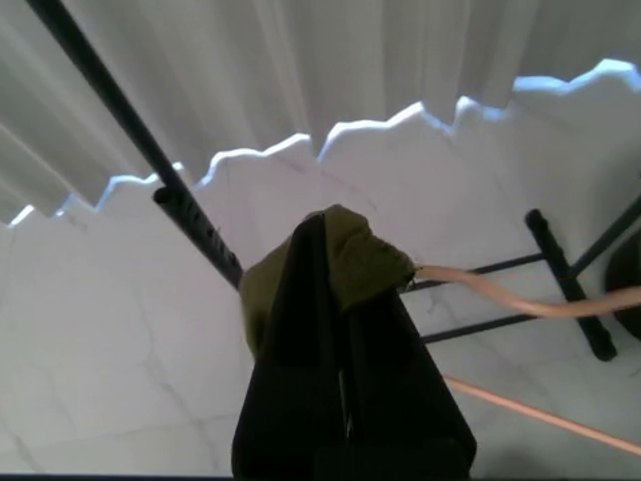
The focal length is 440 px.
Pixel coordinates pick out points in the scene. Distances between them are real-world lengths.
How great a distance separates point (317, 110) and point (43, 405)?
117.3 centimetres

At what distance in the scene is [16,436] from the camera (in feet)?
3.713

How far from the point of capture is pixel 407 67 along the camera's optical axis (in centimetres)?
128.0

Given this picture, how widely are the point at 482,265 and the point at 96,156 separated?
1.234 m

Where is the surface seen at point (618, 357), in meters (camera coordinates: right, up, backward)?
(0.694, -0.273, -1.053)

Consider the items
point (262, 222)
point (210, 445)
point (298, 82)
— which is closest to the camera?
point (210, 445)

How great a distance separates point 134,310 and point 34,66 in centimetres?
70.6

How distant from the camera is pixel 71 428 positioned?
3.695ft

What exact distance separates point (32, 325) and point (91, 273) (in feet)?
0.774

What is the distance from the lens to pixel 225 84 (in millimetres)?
1205

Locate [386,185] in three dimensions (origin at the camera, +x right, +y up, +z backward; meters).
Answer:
(0.201, 0.170, -1.350)

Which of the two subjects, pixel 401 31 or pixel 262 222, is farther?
pixel 262 222

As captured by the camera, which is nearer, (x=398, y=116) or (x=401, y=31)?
(x=401, y=31)

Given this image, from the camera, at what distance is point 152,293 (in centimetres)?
128.2

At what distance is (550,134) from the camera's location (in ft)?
4.465

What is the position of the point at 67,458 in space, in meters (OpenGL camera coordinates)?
(-0.672, -0.582, -1.091)

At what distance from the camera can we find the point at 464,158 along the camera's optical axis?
4.463 feet

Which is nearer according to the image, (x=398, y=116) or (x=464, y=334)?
(x=464, y=334)

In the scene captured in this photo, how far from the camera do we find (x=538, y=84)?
143.3 cm

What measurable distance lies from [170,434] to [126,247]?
605 millimetres

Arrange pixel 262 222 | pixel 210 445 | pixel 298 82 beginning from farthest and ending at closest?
pixel 262 222, pixel 298 82, pixel 210 445

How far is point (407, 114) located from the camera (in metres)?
1.447

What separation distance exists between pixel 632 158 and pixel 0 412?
1949 mm
